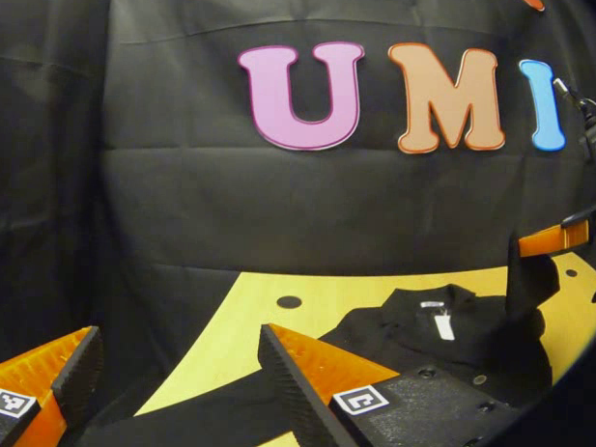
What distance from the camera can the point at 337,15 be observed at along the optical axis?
62.1cm

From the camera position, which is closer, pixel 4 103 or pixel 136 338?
pixel 4 103

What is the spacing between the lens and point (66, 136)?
52.8 cm

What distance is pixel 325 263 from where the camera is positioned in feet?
2.597

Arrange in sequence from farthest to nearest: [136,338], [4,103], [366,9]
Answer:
[136,338] → [366,9] → [4,103]

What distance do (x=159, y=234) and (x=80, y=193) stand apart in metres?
0.255

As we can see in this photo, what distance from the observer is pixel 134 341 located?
83.0 centimetres

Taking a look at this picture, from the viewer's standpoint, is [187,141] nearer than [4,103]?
No

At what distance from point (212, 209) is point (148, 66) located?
0.497 metres

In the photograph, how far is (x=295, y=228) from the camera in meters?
0.766

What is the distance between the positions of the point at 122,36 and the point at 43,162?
542 mm

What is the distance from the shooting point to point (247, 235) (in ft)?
2.538

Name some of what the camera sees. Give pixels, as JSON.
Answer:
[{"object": "garment", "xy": [433, 335]}]

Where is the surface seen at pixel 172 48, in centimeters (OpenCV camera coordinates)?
(-30.5, -54.5, 65.6)

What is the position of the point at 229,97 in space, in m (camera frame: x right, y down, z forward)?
(-0.153, -0.351, 0.684)

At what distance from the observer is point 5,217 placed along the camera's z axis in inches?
14.82

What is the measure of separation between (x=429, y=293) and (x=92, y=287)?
2.795ft

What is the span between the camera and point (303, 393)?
0.309 ft
